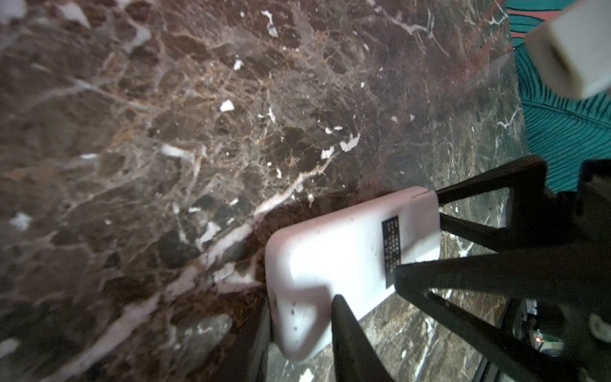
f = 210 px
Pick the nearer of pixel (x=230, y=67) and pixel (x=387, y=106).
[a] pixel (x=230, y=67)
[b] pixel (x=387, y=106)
a
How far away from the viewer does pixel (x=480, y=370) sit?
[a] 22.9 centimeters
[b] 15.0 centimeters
a
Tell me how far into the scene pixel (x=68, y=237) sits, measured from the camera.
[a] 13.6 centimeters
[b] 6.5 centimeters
b
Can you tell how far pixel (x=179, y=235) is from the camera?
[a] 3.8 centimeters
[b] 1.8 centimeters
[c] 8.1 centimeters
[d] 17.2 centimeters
c
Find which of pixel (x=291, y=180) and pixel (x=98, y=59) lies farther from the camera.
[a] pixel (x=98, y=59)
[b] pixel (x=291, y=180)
b
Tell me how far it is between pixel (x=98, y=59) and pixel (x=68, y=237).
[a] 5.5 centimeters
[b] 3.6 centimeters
a
